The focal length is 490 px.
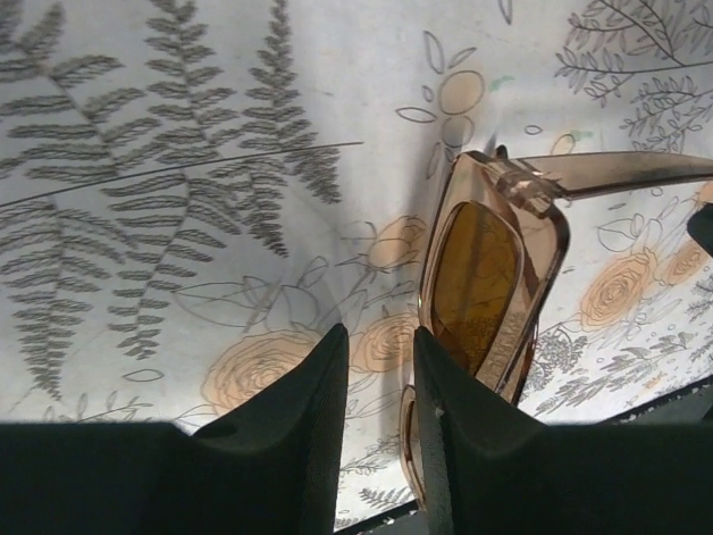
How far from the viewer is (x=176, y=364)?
0.442 ft

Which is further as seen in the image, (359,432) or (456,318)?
(359,432)

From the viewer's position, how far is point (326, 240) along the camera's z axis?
0.427ft

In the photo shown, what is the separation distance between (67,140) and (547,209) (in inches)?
3.79

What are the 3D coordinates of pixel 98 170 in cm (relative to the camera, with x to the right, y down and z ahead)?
(-5.1, -1.9, 10.0)

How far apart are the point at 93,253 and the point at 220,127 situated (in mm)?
39

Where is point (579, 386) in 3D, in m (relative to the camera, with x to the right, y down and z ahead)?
(0.112, 0.060, 0.236)

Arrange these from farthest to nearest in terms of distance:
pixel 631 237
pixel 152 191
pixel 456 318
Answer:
pixel 631 237, pixel 456 318, pixel 152 191

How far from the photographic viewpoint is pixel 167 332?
0.128m

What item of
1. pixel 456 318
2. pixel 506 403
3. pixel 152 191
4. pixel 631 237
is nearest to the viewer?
pixel 506 403

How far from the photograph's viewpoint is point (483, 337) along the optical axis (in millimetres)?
126

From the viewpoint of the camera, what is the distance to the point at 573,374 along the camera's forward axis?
0.227 meters

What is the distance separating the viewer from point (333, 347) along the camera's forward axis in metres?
0.122

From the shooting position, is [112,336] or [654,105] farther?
[654,105]

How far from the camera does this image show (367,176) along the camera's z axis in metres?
0.123

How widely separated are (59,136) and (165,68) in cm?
2.3

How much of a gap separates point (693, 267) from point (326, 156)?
0.191 m

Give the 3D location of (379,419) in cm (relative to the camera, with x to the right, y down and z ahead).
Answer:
(0.9, 5.8, 18.6)

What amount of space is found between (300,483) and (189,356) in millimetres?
77

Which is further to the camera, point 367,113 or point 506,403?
point 367,113

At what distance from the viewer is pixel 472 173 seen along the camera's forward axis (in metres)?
0.123

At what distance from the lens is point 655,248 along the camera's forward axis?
19.2 cm

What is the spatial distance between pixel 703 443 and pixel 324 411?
6.8cm
